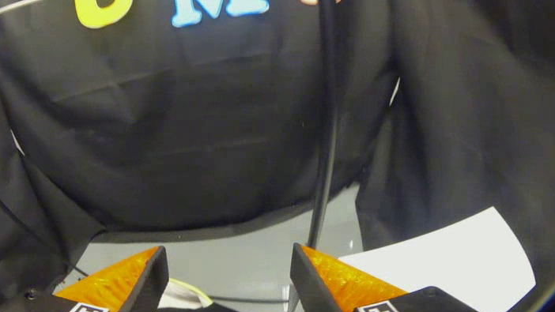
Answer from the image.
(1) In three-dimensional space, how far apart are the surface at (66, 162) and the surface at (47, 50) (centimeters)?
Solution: Close to 58.7 cm.
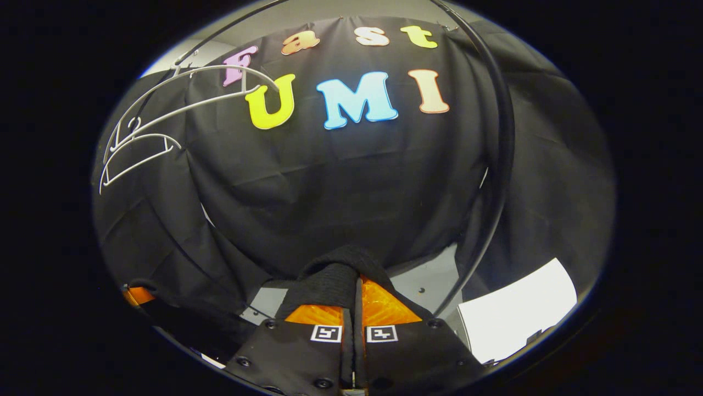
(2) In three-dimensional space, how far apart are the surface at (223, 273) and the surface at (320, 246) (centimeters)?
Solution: Close to 81.3 cm.
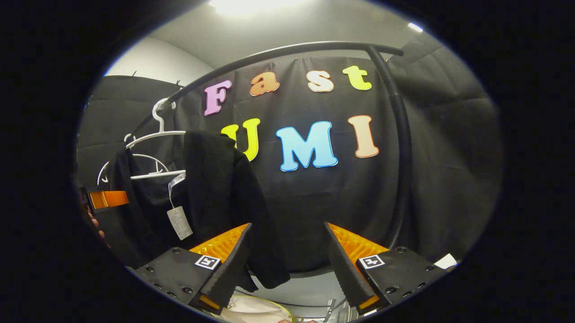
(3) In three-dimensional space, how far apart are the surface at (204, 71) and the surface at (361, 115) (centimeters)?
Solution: Close to 337.6 cm.
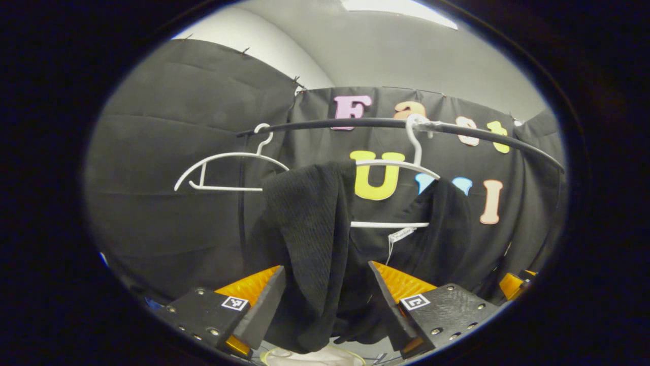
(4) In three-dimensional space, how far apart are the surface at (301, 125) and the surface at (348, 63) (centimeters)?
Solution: Close to 284.5 cm.
